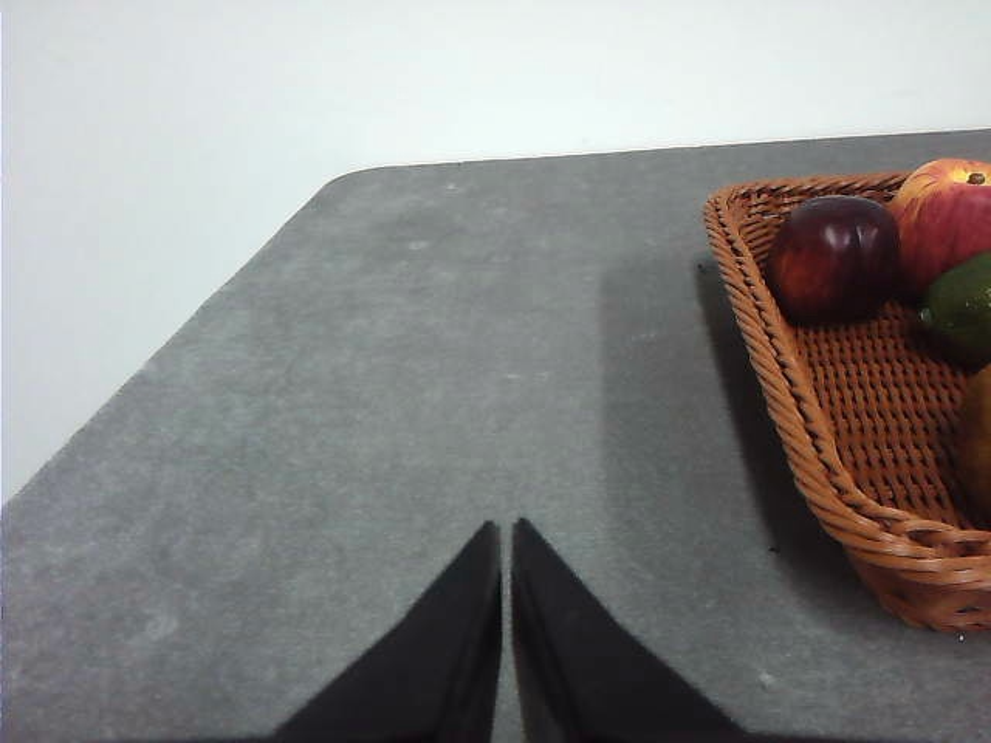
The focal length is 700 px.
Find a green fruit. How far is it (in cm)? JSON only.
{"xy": [954, 313], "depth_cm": 31.0}
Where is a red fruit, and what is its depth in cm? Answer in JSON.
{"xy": [833, 248], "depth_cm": 33.9}
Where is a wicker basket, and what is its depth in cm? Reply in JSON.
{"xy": [861, 401], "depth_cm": 31.5}
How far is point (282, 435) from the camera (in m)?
0.353
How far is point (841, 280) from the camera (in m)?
0.342
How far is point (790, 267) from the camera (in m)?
0.354
